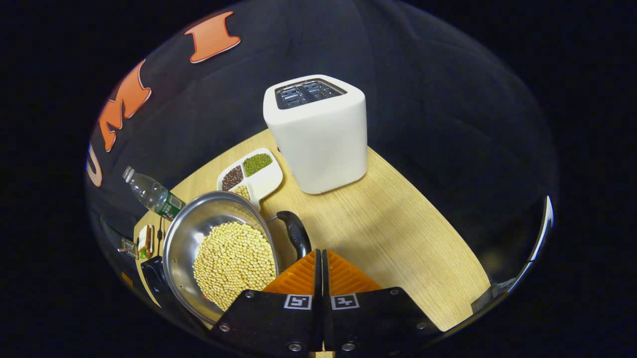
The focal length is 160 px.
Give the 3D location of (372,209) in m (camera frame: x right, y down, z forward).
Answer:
(0.077, 0.043, 0.220)

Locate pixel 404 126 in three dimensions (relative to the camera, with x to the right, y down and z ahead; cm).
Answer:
(34.4, -26.0, 54.5)

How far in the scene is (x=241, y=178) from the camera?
32.3 cm

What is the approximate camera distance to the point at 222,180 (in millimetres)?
338

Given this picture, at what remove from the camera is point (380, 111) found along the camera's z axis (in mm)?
586

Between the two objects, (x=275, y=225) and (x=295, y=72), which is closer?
(x=275, y=225)

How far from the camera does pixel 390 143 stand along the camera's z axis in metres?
0.672

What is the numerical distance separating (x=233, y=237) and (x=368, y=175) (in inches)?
10.51

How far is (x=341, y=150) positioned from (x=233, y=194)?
0.568ft

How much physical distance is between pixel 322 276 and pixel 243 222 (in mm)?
212

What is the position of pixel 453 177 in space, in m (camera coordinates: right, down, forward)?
(0.520, -0.024, 0.458)

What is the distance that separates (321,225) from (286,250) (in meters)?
0.067

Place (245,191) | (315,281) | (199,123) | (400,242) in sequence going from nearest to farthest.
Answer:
(315,281) < (400,242) < (245,191) < (199,123)

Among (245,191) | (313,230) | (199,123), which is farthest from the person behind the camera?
(199,123)

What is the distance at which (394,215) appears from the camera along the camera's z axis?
0.205 m

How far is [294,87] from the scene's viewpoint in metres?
0.234

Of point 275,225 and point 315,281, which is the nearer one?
point 315,281

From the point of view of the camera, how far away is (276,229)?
236mm

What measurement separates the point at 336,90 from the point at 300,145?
100 mm

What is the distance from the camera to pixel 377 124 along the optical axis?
650 millimetres

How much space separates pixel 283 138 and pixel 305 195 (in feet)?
0.422

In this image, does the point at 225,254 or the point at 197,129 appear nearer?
the point at 225,254

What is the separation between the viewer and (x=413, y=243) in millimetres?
171
